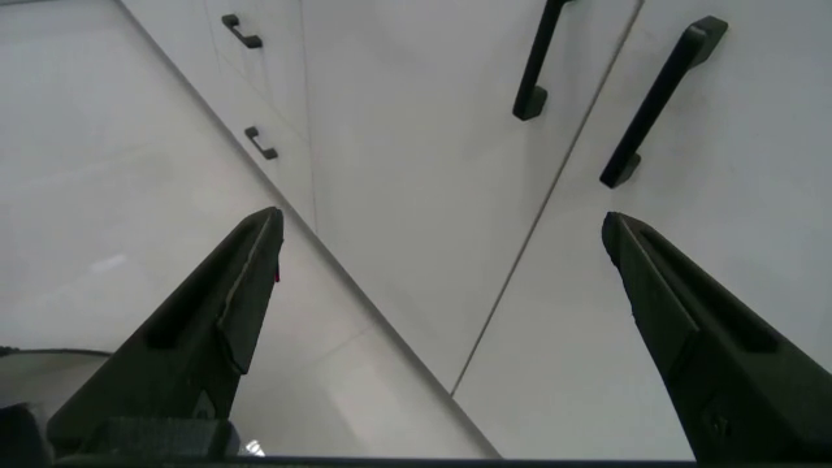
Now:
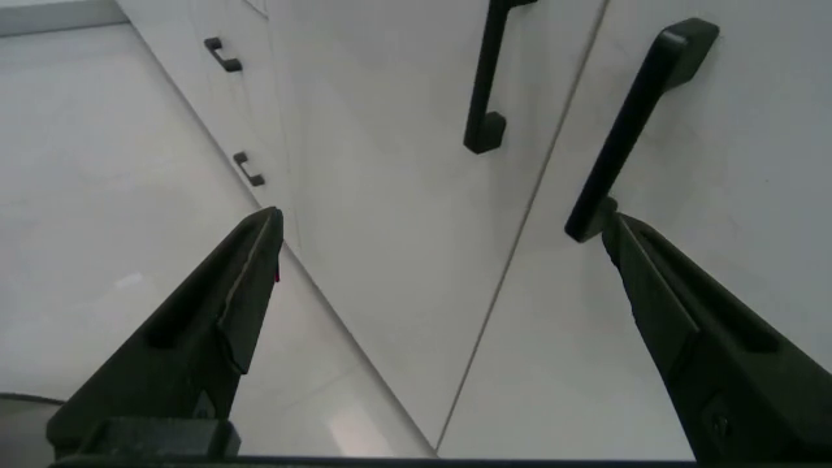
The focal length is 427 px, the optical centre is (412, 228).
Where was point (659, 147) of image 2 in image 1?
[678, 113]
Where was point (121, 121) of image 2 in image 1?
[116, 97]
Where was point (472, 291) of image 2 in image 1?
[502, 243]
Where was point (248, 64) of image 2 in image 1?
[270, 41]
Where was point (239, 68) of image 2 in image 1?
[260, 45]
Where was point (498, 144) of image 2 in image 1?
[539, 113]
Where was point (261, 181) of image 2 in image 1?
[275, 154]
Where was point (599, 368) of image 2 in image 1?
[616, 296]
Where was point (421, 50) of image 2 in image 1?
[470, 33]
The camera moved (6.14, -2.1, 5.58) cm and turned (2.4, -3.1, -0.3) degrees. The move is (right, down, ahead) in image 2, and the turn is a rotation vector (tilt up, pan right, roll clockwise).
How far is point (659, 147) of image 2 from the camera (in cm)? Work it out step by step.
In image 1: (678, 113)
Lens distortion: small
With the camera's turn undone = (678, 113) rotated by (-2.4, 3.1, 0.3) degrees = (709, 130)
Shift in x = 709 - 659 = 50 px
Pixels from centre = 709 - 412 = 297 px
Depth = (focal length · move right - pixels from centre · move ahead) / shift = (427 · 6.14 - 297 · 5.58) / 50 = (2621.78 - 1657.26) / 50 = 964.52 / 50 = 19.3 cm
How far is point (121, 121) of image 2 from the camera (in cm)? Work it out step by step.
In image 1: (116, 97)
Lens distortion: small
With the camera's turn undone = (116, 97) rotated by (-2.4, 3.1, 0.3) degrees = (153, 119)
Shift in x = 153 - 121 = 32 px
Pixels from centre = 153 - 412 = -259 px
Depth = (focal length · move right - pixels from centre · move ahead) / shift = (427 · 6.14 - (-259) · 5.58) / 32 = (2621.78 - (-1445.22)) / 32 = 4067 / 32 = 127.1 cm
